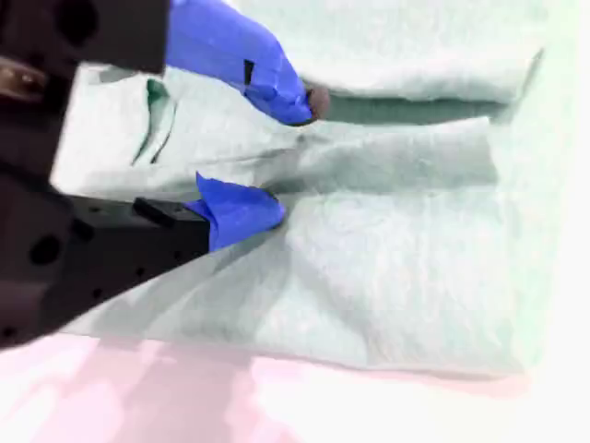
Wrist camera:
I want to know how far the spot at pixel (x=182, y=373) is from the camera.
0.148 metres.
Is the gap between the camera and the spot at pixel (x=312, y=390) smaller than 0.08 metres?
Nope.
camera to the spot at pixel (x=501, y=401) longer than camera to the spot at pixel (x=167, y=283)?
Nope.
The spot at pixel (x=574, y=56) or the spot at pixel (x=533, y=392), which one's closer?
The spot at pixel (x=533, y=392).
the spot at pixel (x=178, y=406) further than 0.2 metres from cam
Nope.
